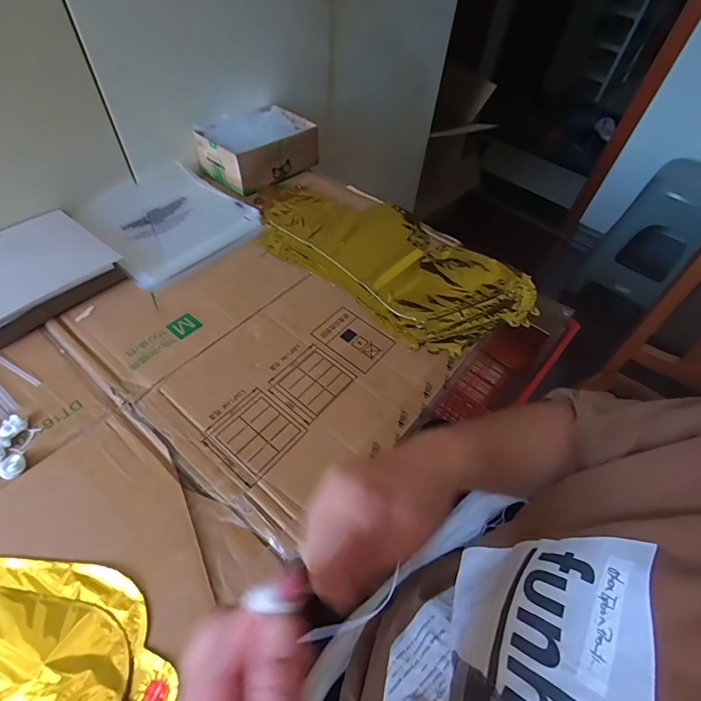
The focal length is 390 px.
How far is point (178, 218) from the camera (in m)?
0.602
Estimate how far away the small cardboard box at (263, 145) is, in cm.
70.7
